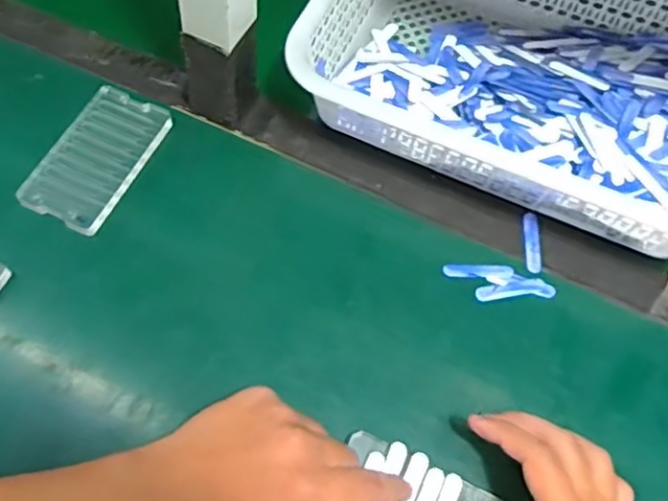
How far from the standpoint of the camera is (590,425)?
46.3 cm

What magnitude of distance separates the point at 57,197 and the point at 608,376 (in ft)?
1.372

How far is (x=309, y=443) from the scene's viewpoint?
0.372 meters

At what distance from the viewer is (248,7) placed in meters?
0.451

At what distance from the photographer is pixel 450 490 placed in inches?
16.60

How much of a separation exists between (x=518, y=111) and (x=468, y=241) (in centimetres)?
11.4

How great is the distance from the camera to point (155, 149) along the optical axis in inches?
20.40

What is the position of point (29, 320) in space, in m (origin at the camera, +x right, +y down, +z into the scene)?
(-0.217, 0.050, 0.459)

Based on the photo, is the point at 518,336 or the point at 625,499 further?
the point at 518,336

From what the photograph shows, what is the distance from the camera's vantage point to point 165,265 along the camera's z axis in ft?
1.581

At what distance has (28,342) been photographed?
448mm

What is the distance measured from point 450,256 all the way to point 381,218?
59mm

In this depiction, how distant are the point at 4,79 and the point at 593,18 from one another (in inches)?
20.90

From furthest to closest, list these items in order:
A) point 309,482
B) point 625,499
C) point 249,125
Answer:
point 249,125, point 625,499, point 309,482

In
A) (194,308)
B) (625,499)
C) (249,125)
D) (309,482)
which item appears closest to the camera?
(309,482)

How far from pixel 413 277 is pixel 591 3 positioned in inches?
12.60

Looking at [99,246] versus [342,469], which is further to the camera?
[99,246]

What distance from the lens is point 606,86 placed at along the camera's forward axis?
559mm

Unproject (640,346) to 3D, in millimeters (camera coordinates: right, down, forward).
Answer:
(215, 67, 489)

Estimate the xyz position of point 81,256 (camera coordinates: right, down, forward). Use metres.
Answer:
(-0.190, 0.004, 0.485)

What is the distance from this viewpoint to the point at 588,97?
547 mm

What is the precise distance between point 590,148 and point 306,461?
0.322m

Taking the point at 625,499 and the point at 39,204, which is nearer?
the point at 625,499
